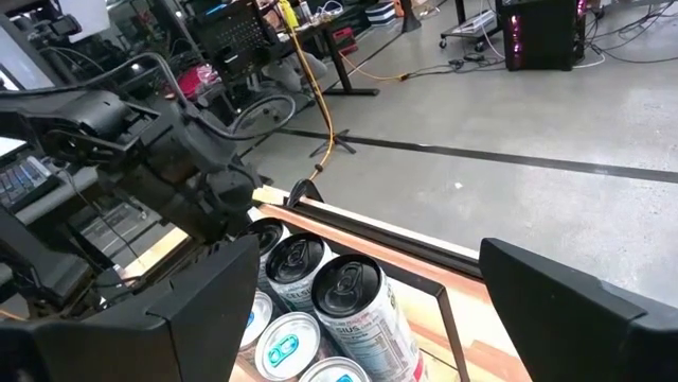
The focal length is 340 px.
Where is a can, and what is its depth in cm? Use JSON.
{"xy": [361, 316], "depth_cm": 22.8}
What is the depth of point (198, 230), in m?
0.389
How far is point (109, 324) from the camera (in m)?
0.055
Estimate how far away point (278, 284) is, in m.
0.272
